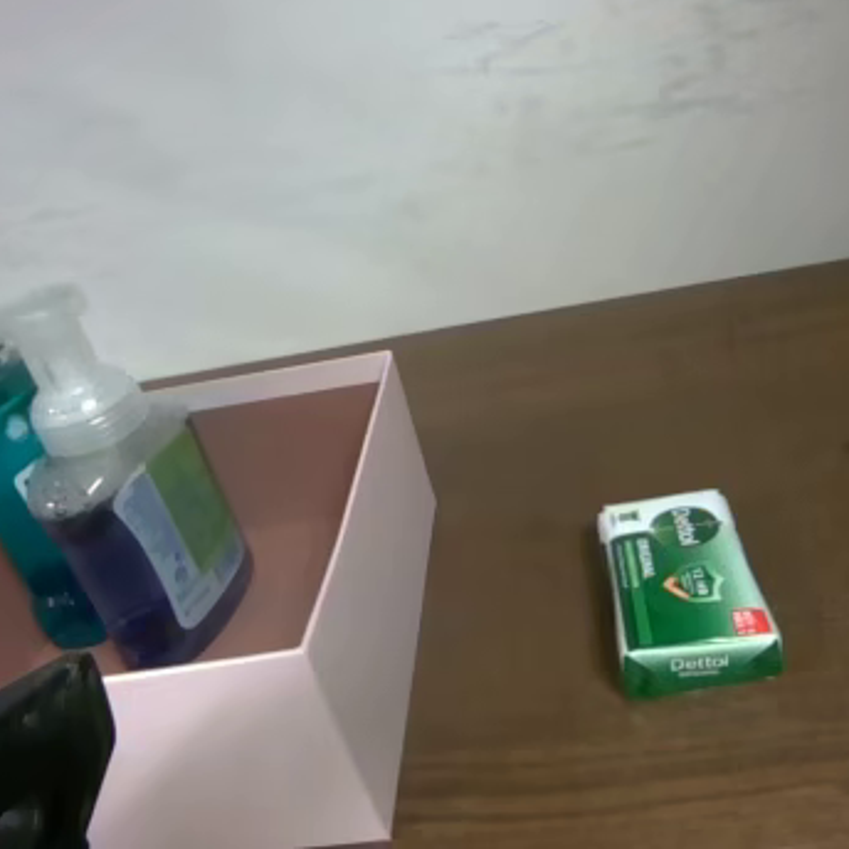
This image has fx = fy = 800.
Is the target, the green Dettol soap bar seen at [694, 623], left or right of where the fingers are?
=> Right.
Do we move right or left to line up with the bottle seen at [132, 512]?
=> Left.
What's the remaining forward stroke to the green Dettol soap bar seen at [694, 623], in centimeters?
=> Around 15.8 cm.
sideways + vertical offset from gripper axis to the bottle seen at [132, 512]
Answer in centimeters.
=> Left by 14.8 cm and down by 10.3 cm.
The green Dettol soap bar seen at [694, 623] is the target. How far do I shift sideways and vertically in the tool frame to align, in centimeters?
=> Right by 7.1 cm and down by 12.1 cm.
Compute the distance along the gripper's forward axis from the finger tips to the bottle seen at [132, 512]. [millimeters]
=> Around 202 mm.
